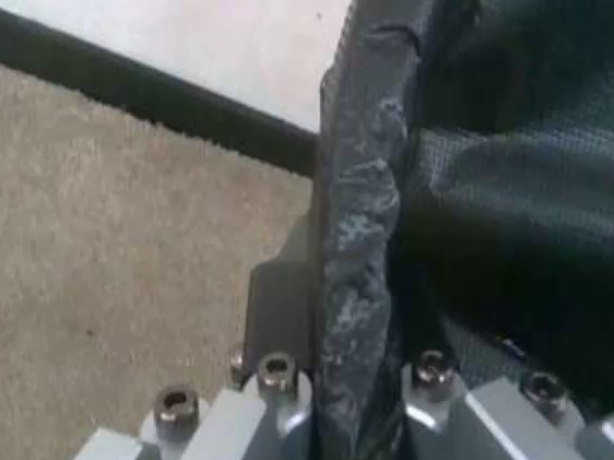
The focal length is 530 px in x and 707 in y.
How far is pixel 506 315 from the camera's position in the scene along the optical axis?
174 mm

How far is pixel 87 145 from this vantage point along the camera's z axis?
1.802ft

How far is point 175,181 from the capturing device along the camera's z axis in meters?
0.577

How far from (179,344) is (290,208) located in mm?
183

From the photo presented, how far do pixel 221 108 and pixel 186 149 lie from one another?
0.054 metres

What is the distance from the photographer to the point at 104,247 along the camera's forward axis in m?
0.513

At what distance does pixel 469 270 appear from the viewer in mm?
172

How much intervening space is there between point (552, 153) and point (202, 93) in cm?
45.4

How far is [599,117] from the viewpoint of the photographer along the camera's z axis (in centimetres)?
17.7

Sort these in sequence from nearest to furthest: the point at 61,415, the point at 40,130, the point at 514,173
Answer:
1. the point at 514,173
2. the point at 61,415
3. the point at 40,130

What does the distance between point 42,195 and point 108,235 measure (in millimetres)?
70

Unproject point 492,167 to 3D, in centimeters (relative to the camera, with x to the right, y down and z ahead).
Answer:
(5.9, -1.5, 17.3)

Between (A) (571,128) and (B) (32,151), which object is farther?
(B) (32,151)

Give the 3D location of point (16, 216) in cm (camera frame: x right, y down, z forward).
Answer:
(-27.3, -0.9, 48.9)

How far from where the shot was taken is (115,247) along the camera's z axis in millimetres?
518

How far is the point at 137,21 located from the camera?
20.35 inches

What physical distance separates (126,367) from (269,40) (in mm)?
272

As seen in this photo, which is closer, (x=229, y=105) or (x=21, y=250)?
(x=21, y=250)

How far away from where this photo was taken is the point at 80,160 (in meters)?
0.540

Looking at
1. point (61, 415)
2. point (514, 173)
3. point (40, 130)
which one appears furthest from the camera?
point (40, 130)

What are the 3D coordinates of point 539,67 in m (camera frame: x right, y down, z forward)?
(0.074, -0.039, 0.171)

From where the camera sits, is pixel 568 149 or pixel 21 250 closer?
pixel 568 149

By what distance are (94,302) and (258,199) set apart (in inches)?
7.99
